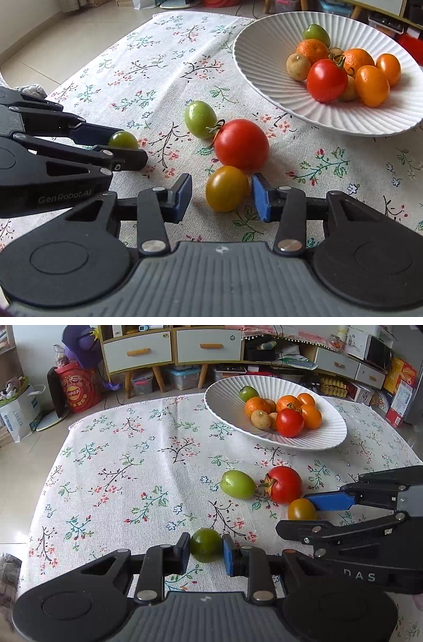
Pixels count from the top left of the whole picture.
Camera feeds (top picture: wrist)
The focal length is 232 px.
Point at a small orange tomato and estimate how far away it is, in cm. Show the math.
Position in the image: (226, 188)
Opposite edges: (209, 205), (242, 172)
Apparent size = √((242 - 209)² + (205 - 172)²) = 47 px
True size ≈ 3.0 cm
Depth = focal length × true size / apparent size = 232 × 3.0 / 47 = 14.8 cm
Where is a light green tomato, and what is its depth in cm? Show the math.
Position in the image: (200, 118)
Opposite edges: (193, 135), (208, 105)
Apparent size = √((208 - 193)² + (135 - 105)²) = 34 px
True size ≈ 2.8 cm
Depth = focal length × true size / apparent size = 232 × 2.8 / 34 = 19.1 cm
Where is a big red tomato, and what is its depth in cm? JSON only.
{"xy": [241, 145], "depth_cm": 15.2}
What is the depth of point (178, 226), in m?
0.145
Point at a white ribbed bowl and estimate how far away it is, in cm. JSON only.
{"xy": [272, 38], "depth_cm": 24.1}
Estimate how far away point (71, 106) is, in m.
0.243
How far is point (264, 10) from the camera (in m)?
1.080
